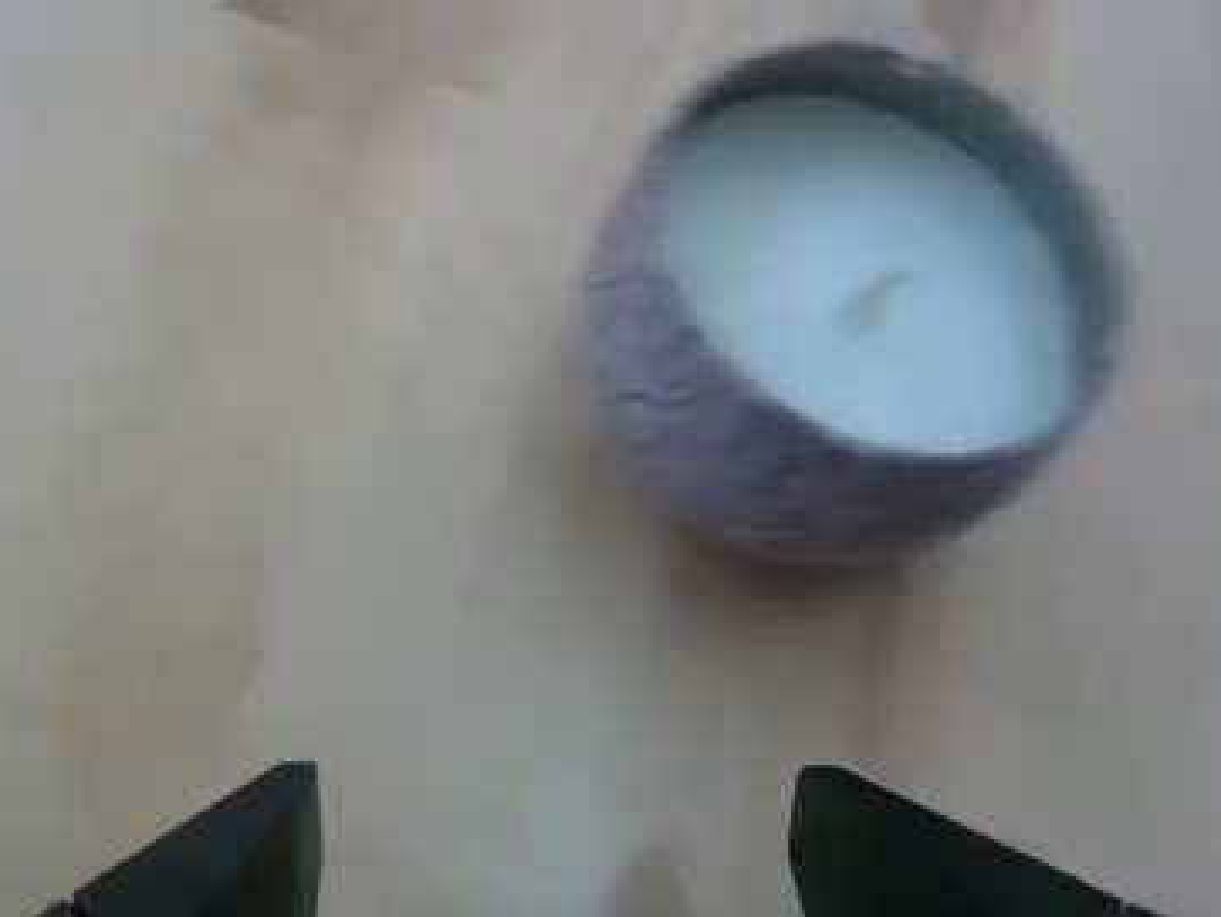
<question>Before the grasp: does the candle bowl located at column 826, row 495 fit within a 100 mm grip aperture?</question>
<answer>Yes.</answer>
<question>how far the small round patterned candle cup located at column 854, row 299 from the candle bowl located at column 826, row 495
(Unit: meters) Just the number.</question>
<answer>0.022</answer>
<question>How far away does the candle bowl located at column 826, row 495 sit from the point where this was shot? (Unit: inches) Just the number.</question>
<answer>4.7</answer>
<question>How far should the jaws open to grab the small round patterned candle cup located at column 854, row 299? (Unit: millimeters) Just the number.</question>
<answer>55</answer>
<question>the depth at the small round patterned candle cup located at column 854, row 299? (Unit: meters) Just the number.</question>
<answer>0.120</answer>
